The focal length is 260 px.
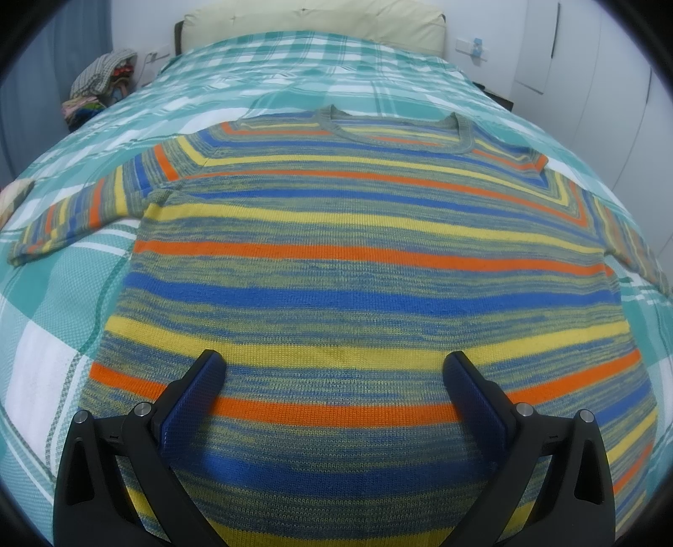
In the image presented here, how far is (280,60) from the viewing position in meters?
0.839

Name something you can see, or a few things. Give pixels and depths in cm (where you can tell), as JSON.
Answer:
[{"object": "bed", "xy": [55, 337]}, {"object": "striped sweater", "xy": [337, 261], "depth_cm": 12.2}]

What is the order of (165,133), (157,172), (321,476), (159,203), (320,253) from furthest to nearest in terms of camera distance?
(165,133), (157,172), (159,203), (320,253), (321,476)

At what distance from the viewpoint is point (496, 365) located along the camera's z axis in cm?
9.0

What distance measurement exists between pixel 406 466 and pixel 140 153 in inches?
13.55

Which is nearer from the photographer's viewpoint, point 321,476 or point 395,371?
point 321,476

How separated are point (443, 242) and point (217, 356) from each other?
0.413 ft

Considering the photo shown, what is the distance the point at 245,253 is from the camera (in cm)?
12.3

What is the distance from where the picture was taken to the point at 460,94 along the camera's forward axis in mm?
517

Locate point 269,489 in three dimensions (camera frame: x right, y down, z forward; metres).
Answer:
(-0.021, 0.071, 0.064)

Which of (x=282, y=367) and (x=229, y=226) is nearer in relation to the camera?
(x=282, y=367)

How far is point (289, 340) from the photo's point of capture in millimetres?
97

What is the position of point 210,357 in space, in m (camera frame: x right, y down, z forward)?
(-0.045, 0.029, 0.085)

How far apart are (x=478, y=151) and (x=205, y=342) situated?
292mm

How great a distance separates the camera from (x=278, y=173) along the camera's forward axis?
0.560ft

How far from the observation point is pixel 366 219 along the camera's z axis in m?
0.142

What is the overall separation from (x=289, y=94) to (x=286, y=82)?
0.662ft

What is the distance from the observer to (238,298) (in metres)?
0.107
